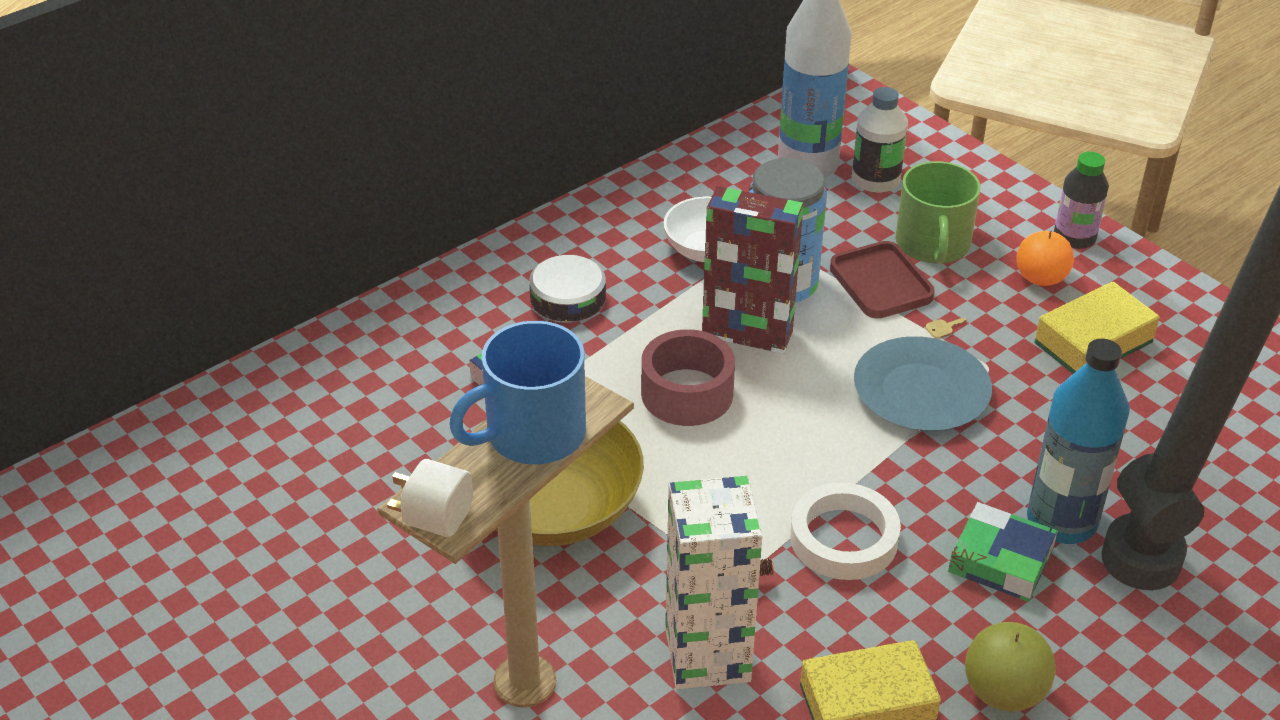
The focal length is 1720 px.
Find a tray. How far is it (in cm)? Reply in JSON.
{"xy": [882, 279], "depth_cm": 196.3}
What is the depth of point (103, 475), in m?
1.735
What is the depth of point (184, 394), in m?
1.823
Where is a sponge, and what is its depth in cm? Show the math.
Position in the image: (1093, 322)
Opposite edges: (1047, 353), (1145, 306)
Apparent size = √((1145 - 1047)² + (353 - 306)²) = 109 px
True size ≈ 12.1 cm
Depth = focal length × true size / apparent size = 1720 × 12.1 / 109 = 190.9 cm
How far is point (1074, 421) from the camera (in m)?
1.572
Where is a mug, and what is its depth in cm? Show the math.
Position in the image: (529, 411)
Opposite edges: (507, 457), (551, 323)
Apparent size = √((551 - 507)² + (457 - 323)²) = 141 px
True size ≈ 11.0 cm
Depth = focal length × true size / apparent size = 1720 × 11.0 / 141 = 134.2 cm
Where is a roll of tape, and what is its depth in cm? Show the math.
Position in the image: (687, 357)
Opposite edges: (641, 377), (733, 377)
Apparent size = 733 - 641 = 92 px
True size ≈ 9.5 cm
Depth = focal length × true size / apparent size = 1720 × 9.5 / 92 = 177.6 cm
